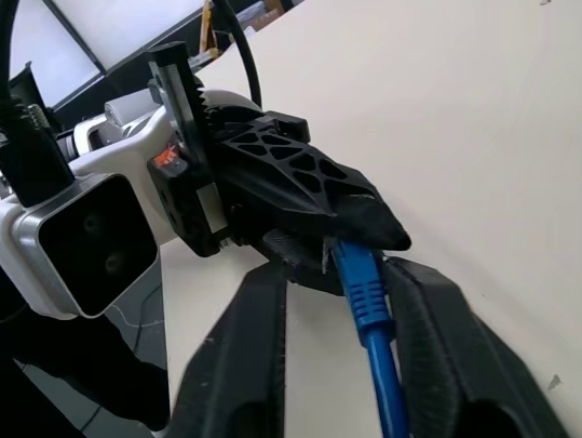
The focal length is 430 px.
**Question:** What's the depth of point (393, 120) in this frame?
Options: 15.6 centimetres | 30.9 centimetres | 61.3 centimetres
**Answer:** 30.9 centimetres

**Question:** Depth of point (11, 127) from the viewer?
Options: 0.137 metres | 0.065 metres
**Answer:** 0.137 metres

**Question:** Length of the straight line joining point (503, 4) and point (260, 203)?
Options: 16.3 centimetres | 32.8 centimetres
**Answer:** 32.8 centimetres

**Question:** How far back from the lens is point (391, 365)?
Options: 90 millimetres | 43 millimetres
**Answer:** 90 millimetres

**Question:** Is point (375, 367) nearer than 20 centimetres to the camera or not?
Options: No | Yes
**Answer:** Yes

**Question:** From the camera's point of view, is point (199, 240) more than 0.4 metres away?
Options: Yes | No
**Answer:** No

